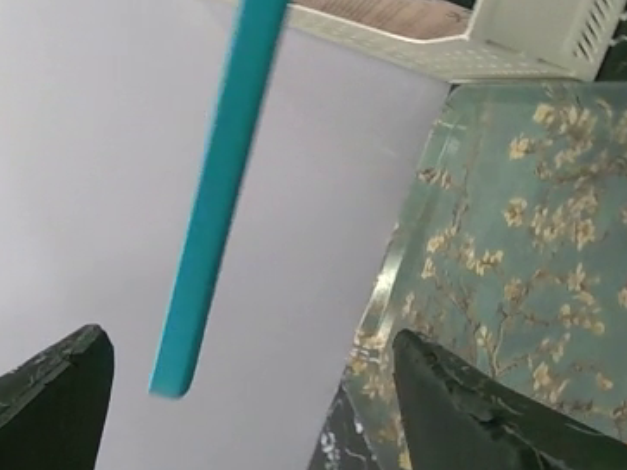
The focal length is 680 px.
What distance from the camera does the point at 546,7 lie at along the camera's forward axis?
0.427 meters

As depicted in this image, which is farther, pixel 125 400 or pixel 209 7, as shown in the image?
pixel 125 400

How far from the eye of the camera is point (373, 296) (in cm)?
67.7

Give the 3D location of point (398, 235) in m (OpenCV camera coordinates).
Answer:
(0.081, 0.001, 0.663)

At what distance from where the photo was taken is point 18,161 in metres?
0.641

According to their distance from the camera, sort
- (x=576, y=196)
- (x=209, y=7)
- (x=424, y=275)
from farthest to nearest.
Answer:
(x=209, y=7), (x=424, y=275), (x=576, y=196)

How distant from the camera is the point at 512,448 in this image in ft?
0.279

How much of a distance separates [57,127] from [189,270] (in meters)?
0.523

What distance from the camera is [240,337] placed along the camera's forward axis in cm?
72.4

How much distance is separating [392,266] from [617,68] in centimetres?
30.0

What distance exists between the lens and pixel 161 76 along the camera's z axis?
0.647 metres

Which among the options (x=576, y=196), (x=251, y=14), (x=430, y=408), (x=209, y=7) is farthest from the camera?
(x=209, y=7)

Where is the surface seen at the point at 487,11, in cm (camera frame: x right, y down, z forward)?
(10.5, -13.6, 42.1)

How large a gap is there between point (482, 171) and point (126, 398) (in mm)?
442

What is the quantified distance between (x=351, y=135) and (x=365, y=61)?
2.91 inches

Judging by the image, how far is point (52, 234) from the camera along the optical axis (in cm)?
66.3

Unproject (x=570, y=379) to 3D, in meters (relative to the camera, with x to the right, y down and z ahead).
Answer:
(0.134, 0.076, 0.360)

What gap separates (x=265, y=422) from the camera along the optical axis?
0.752 meters

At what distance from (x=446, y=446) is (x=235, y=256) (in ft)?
1.969

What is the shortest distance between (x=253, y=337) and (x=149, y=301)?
118mm

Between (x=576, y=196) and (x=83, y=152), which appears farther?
(x=83, y=152)

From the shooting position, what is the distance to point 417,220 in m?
0.651

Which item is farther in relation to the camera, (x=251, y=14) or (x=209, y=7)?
(x=209, y=7)
